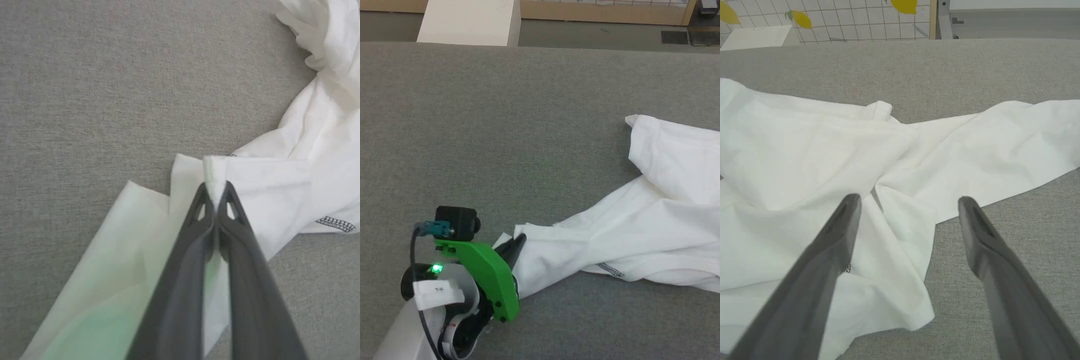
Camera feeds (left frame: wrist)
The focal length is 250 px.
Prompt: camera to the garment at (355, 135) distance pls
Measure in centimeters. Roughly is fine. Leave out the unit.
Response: 19

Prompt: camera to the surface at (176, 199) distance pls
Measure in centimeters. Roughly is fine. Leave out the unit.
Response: 14

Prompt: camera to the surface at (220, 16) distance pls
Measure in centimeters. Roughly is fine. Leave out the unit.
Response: 21

